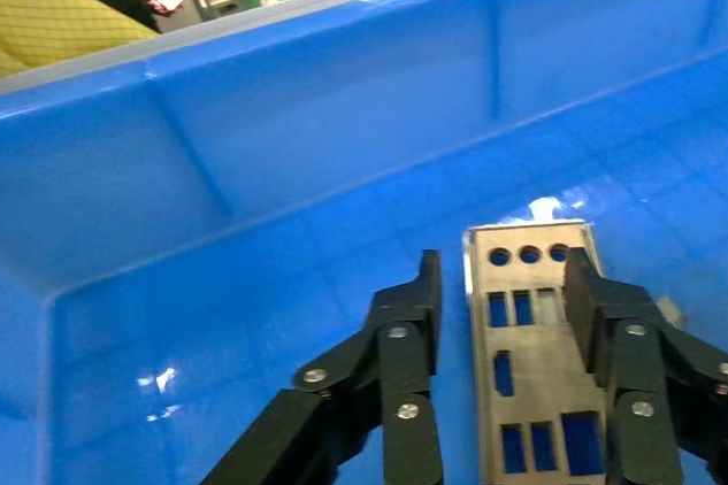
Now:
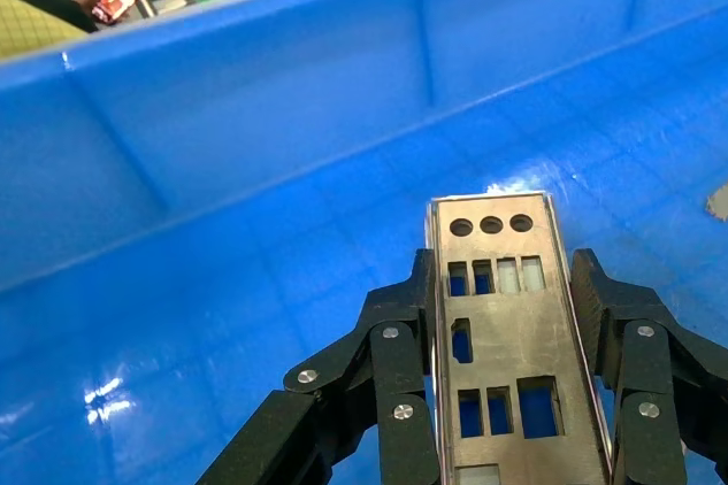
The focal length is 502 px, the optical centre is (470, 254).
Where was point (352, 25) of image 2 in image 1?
[424, 37]
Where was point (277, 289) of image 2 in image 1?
[336, 303]
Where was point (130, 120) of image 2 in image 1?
[201, 128]
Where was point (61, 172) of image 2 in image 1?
[133, 178]
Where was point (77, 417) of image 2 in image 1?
[142, 425]
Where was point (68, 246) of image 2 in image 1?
[134, 249]
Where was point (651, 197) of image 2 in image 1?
[726, 226]
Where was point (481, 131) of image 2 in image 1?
[545, 147]
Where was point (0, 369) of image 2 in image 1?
[69, 369]
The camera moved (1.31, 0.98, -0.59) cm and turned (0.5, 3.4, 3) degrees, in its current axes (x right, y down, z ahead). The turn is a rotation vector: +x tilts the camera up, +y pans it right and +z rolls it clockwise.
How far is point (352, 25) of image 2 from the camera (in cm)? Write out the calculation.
Match in image 1: (424, 37)
Lens distortion: small
Without the rotation = (424, 37) rotated by (-0.5, -3.4, -3) degrees = (383, 44)
Parallax in x = 383 − 352 = 31 px
Pixels from centre = 383 − 470 = -87 px
Depth = (focal length × move right − pixels from centre × move ahead) / parallax = (502 × 1.31 − (-87) × (-0.59)) / 31 = (657.62 − 51.33) / 31 = 606.29 / 31 = 19.6 cm
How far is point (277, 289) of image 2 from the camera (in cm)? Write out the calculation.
Match in image 1: (336, 303)
Lens distortion: small
Without the rotation = (336, 303) rotated by (-0.5, -3.4, -3) degrees = (306, 316)
Parallax in x = 306 − 277 = 29 px
Pixels from centre = 306 − 470 = -164 px
Depth = (focal length × move right − pixels from centre × move ahead) / parallax = (502 × 1.31 − (-164) × (-0.59)) / 29 = (657.62 − 96.76) / 29 = 560.86 / 29 = 19.3 cm
